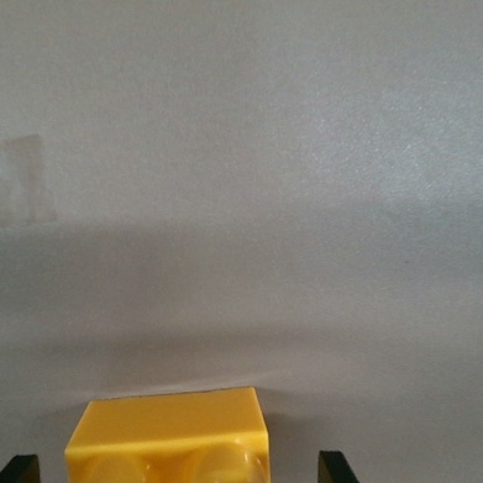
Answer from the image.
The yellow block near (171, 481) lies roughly 1.6cm from the fingertips.
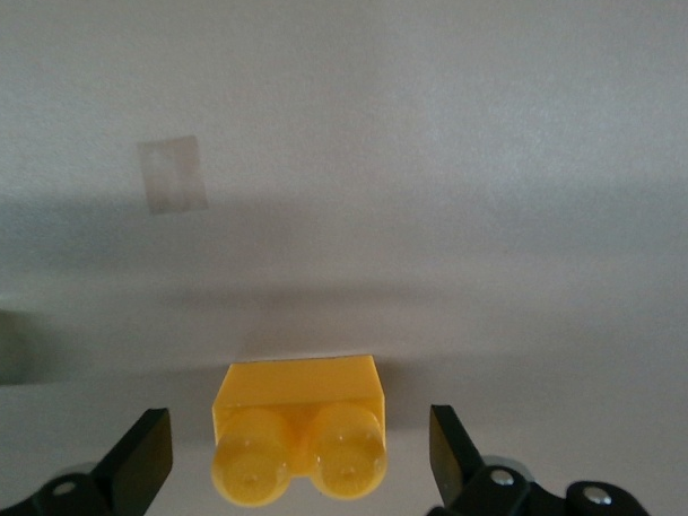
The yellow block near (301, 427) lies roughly 0.5cm from the fingertips.
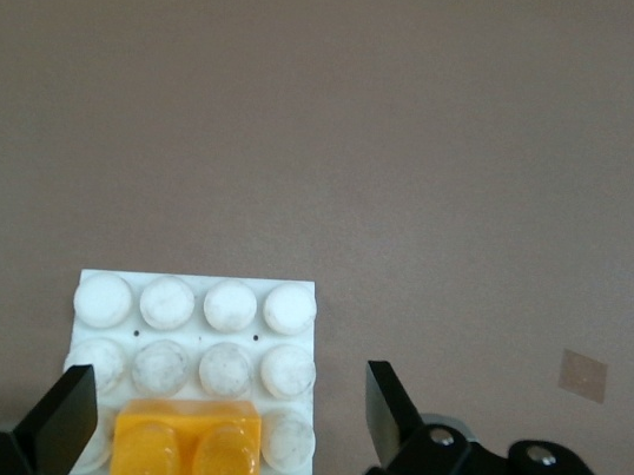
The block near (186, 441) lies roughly 4.9cm from the fingertips.
